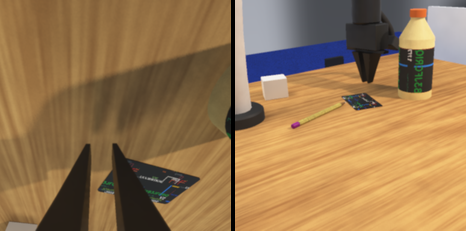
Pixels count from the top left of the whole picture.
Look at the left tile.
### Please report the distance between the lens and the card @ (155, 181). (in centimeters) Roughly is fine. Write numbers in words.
fourteen centimetres

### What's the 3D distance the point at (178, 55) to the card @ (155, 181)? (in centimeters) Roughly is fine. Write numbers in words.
eleven centimetres

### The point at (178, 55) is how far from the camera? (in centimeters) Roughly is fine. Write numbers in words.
eight centimetres

